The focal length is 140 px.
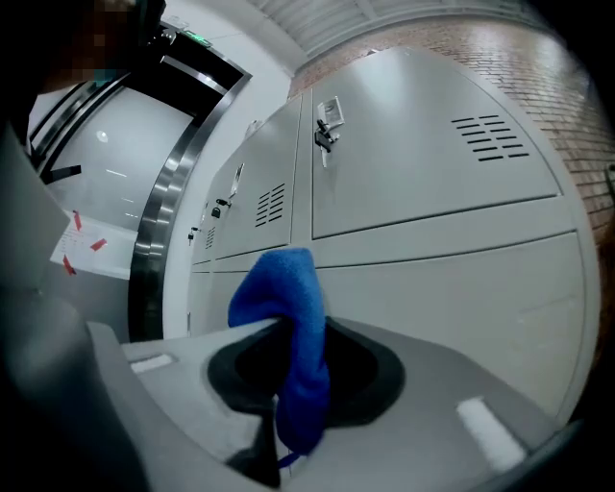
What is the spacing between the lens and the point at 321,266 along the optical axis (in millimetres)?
144

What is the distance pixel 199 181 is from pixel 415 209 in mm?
842

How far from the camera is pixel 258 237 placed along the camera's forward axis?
0.225 m

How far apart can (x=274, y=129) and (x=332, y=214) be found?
33.5 centimetres

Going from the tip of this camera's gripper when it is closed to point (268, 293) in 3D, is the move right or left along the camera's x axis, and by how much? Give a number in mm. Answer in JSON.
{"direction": "left", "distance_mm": 22}

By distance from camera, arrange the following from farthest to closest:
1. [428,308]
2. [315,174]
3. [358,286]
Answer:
[315,174]
[358,286]
[428,308]

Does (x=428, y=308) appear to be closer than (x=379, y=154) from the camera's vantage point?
Yes

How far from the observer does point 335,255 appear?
137 mm

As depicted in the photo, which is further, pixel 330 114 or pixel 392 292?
pixel 330 114

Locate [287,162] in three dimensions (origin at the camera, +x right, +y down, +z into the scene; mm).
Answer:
(-35, -138, 228)

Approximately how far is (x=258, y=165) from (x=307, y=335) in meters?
0.342

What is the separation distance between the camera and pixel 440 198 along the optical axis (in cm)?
9.0

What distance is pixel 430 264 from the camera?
87mm

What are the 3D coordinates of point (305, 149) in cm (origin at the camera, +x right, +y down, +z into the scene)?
(-0.6, -15.2, 21.0)

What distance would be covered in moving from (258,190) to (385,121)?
0.238 metres

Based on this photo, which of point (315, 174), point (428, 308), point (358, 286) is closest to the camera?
point (428, 308)

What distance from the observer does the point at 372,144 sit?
138 millimetres

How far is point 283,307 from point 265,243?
0.423 ft

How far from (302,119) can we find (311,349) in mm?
366

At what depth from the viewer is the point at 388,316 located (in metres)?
0.097

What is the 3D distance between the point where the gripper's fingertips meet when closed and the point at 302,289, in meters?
0.025

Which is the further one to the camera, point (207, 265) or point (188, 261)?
point (188, 261)

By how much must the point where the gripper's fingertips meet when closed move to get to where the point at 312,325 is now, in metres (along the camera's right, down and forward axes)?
(0.010, 0.001, -0.019)

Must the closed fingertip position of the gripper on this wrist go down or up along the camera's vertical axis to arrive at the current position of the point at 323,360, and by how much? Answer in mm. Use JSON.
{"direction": "down", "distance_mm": 30}

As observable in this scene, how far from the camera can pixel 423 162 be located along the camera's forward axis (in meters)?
0.102

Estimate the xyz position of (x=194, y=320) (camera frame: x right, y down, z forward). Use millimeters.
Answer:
(-375, 253, 373)

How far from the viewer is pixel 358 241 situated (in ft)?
0.414
